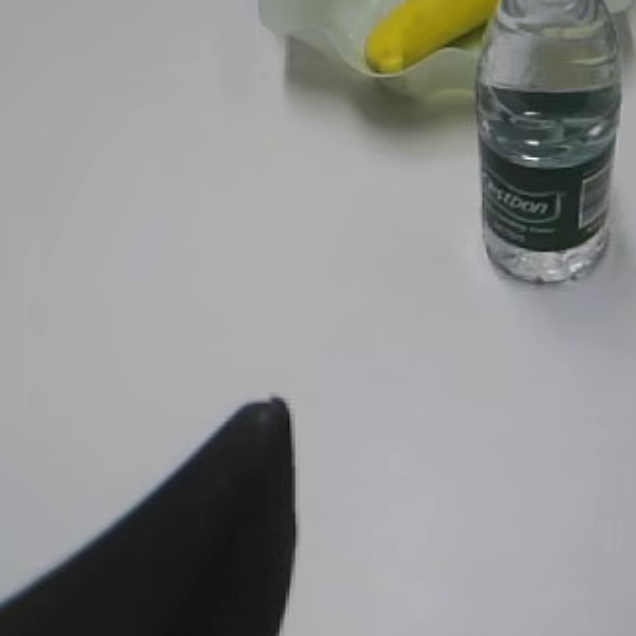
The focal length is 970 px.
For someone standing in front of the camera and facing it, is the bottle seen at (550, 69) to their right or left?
left
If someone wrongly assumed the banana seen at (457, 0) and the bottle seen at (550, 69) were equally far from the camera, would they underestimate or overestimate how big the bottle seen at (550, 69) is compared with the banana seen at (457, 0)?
overestimate
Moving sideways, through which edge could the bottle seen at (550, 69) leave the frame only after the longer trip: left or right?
left
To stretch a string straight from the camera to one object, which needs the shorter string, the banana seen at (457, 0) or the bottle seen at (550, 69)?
the bottle
